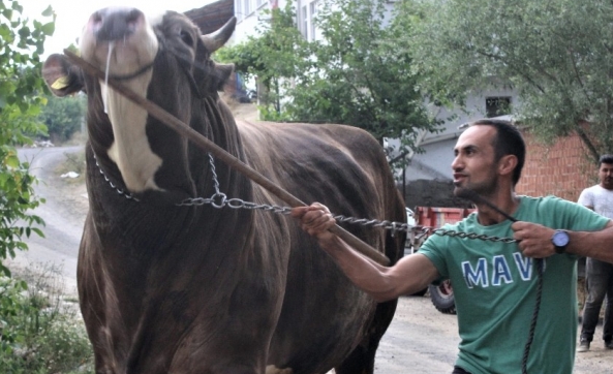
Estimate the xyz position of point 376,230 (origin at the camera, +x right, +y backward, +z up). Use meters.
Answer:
(0.43, -6.44, -0.27)

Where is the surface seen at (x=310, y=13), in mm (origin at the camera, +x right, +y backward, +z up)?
(129, -32602, 5413)

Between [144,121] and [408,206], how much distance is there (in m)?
19.8

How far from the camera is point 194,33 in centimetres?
410

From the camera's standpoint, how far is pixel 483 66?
53.0 feet

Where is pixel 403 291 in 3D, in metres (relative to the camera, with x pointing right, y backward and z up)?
(0.36, -3.91, -0.39)

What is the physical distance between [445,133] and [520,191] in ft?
15.1

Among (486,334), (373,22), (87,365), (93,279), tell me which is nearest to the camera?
(486,334)

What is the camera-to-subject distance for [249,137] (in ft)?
17.4

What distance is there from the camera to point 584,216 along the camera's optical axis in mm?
3762

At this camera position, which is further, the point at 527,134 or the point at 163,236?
the point at 527,134

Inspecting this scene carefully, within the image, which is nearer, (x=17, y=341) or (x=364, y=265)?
(x=364, y=265)

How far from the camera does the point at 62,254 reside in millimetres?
20133

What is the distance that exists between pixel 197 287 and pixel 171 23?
41.4 inches

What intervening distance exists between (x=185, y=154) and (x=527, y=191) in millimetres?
16940

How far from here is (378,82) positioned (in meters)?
19.5

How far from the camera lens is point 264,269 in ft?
14.5

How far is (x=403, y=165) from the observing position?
20022 millimetres

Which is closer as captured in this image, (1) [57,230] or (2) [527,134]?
(2) [527,134]

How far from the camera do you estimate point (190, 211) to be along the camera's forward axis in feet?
13.7

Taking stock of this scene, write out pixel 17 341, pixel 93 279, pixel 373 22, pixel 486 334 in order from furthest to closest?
pixel 373 22 → pixel 17 341 → pixel 93 279 → pixel 486 334

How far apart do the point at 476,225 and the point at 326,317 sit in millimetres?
1587

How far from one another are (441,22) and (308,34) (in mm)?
15844
